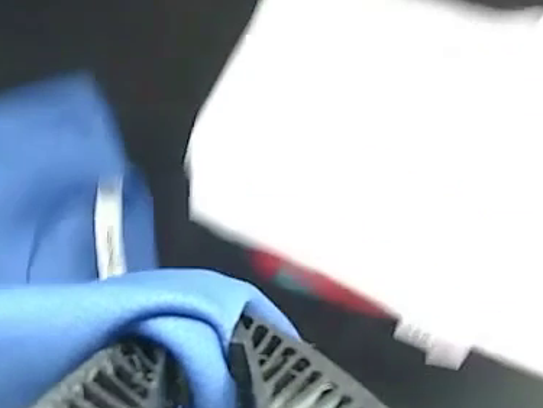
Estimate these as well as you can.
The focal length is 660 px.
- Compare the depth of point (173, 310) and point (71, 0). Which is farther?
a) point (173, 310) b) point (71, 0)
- b
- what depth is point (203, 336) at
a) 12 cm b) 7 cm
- a
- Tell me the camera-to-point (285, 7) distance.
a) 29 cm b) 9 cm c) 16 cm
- a
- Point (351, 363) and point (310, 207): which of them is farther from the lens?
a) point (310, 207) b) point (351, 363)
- b
